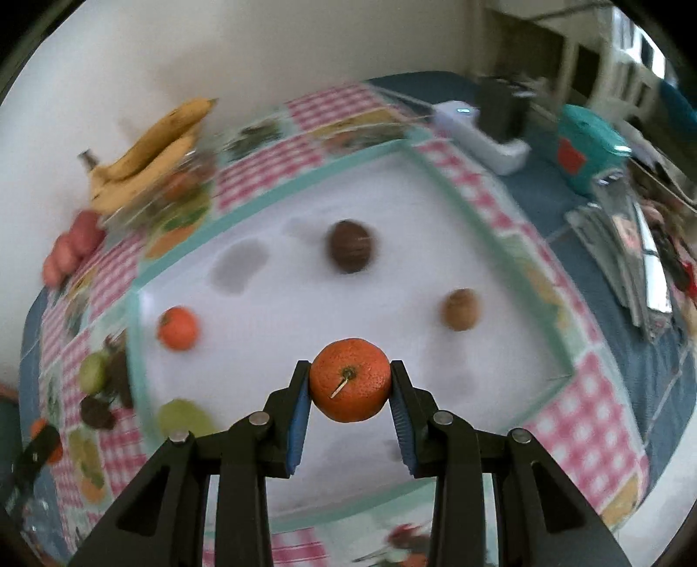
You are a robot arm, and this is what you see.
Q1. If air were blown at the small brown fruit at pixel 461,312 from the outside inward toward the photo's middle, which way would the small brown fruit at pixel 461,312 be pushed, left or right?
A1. left

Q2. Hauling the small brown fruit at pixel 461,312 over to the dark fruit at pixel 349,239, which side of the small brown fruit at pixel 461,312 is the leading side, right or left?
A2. left

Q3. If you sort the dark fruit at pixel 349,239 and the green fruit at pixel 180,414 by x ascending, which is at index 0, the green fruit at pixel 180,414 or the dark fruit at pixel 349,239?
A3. the green fruit

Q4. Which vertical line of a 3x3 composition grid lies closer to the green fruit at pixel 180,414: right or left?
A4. left

